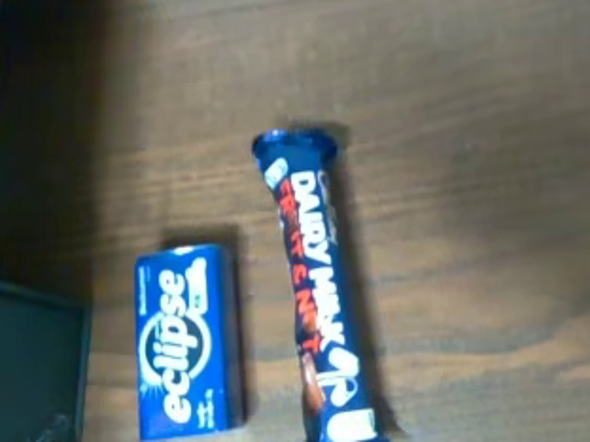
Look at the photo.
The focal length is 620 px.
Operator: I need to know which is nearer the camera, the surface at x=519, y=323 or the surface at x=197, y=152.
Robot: surface at x=519, y=323
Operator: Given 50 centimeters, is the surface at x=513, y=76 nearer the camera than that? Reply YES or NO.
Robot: YES
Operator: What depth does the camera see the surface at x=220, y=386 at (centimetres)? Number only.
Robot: 24.9
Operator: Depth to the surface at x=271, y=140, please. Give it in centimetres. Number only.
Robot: 26.9
